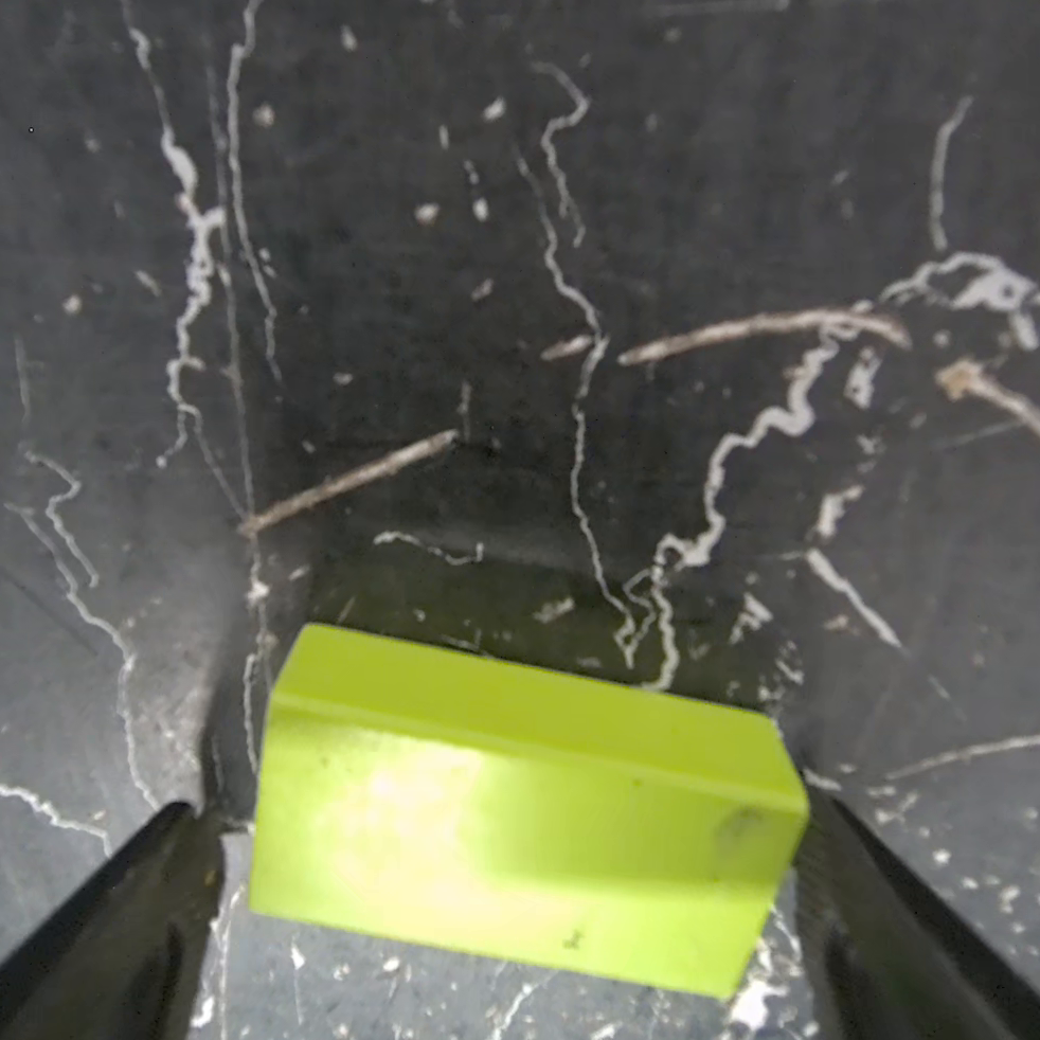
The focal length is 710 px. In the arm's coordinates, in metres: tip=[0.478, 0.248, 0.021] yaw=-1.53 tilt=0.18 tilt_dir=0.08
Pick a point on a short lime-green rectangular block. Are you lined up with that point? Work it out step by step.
Short lime-green rectangular block: at (522, 842)
Where the gripper would land: (515, 835)
Error right in the image ≈ 0.002 m
Error up in the image ≈ 0.013 m
Image right, in the arm's axes = (cos(yaw), sin(yaw)) = (cos(-1.53), sin(-1.53)) = (0.041, -0.999)
Image up, in the arm's axes = (-sin(yaw), cos(yaw)) = (0.999, 0.041)
Move = error right × image right + error up × image up = 0.002 × (0.041, -0.999) + 0.013 × (0.999, 0.041) = (0.013, -0.001) m
New position = tip + move = (0.478, 0.248) + (0.013, -0.001) = (0.491, 0.247) m
Distance to move = √(0.013² + (-0.001)²) = 0.013 m
Lined up (within 0.02 m)? 0.013 < 0.02, so yes
